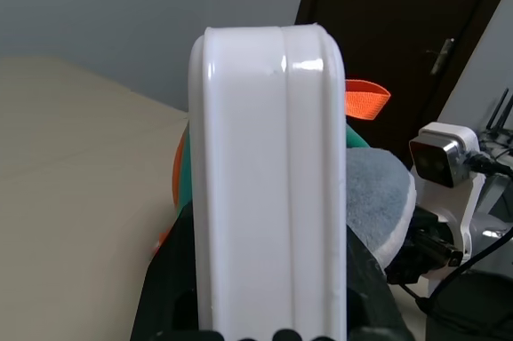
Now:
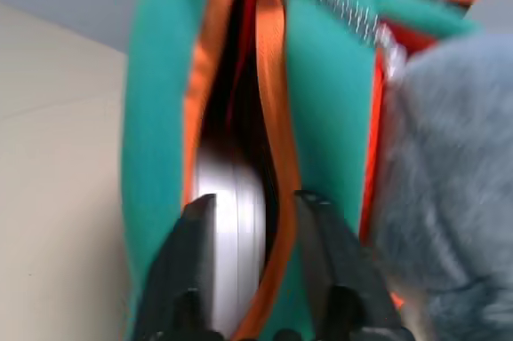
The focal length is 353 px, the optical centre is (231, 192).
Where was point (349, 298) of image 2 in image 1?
on the gripper
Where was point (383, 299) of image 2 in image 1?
on the gripper
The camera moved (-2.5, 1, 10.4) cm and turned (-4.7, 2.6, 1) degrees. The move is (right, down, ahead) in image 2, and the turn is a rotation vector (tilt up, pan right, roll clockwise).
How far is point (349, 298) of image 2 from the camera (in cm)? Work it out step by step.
Same point in image 1: it moves with the camera, so can't triangulate
Estimated depth: about 7.4 cm
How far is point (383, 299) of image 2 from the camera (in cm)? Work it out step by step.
Same point in image 1: it moves with the camera, so can't triangulate
Estimated depth: about 7.1 cm
